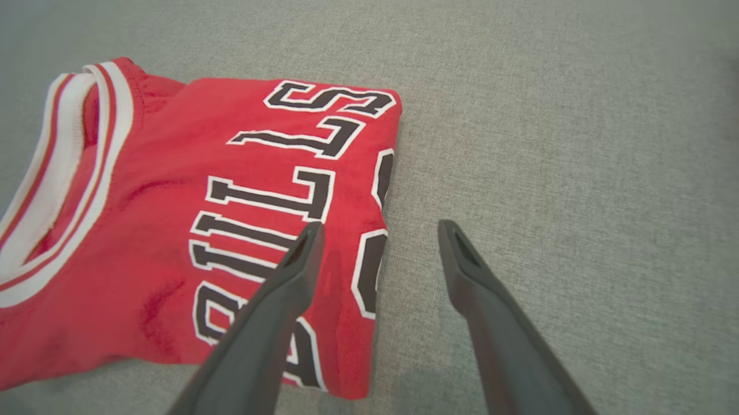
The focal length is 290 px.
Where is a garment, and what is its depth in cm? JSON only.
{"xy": [186, 173], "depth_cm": 14.2}
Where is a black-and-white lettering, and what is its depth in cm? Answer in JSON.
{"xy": [373, 240], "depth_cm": 12.6}
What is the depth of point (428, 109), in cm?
18.4
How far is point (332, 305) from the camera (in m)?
0.115
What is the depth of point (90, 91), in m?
0.168
